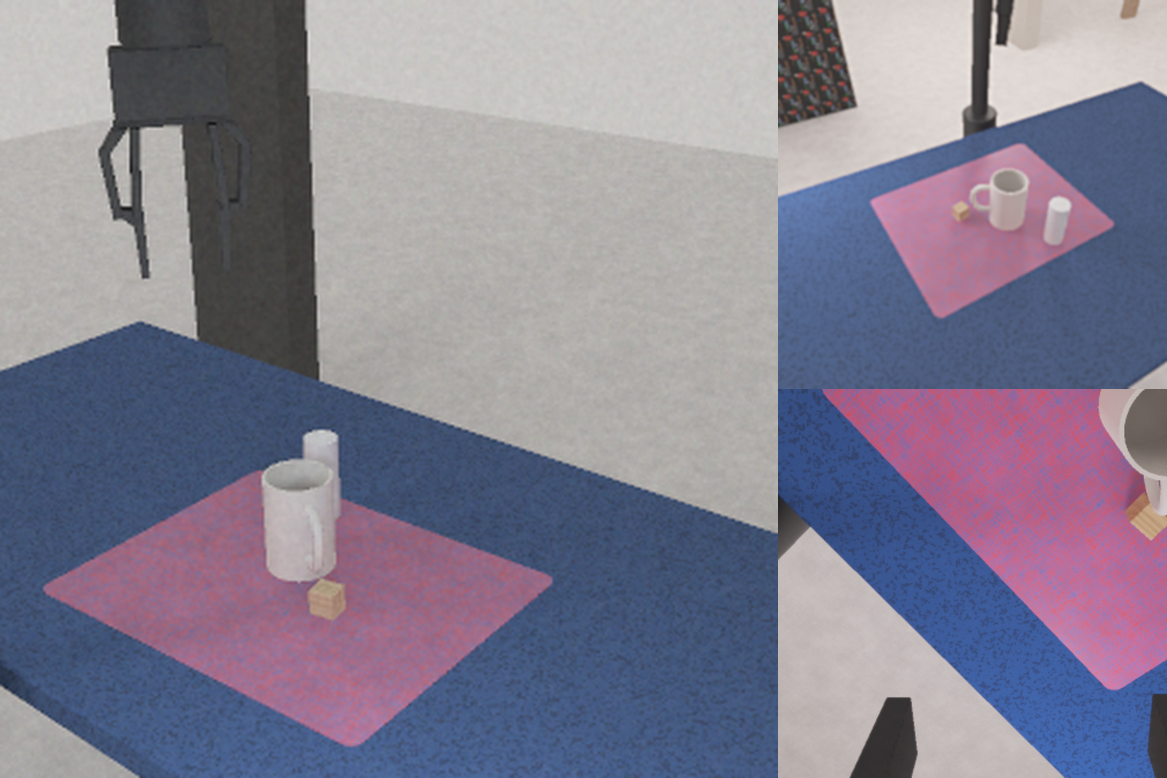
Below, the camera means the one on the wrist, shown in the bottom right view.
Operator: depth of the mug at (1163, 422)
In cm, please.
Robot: About 39.0 centimeters.
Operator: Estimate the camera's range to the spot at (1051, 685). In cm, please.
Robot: About 52.0 centimeters.
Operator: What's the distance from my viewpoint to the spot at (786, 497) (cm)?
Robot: About 45.1 centimeters.
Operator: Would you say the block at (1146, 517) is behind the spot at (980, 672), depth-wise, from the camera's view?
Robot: No.
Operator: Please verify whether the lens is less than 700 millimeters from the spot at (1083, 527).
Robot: Yes.
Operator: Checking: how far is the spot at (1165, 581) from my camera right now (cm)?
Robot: About 45.7 centimeters.
